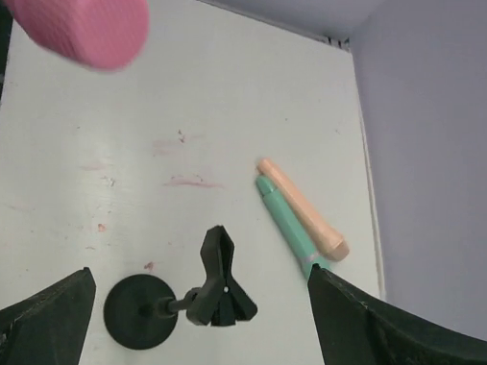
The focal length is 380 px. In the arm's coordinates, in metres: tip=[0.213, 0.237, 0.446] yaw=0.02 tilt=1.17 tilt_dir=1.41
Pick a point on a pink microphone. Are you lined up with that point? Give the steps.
Pink microphone: at (100, 31)
Going straight down, the gripper lands at: (91, 316)
Error right in the picture ≈ -0.047 m (measured in the arm's xy plane; from this camera angle, the point appears right of the landing spot)
Error up in the picture ≈ 0.088 m
Picture right, in the arm's axes = (cos(yaw), sin(yaw)) = (cos(0.02), sin(0.02)) = (1.000, 0.020)
Picture up, in the arm's axes = (-sin(yaw), cos(yaw)) = (-0.020, 1.000)
Move = error right · picture right + error up · picture up = -0.047 · (1.000, 0.020) + 0.088 · (-0.020, 1.000) = (-0.049, 0.087) m
Target = tip + move = (0.213, 0.237) + (-0.049, 0.087) = (0.164, 0.324) m
Length of the move = √((-0.049)² + 0.087²) = 0.100 m
Lined up (within 0.02 m)? 0.100 ≥ 0.02, so no
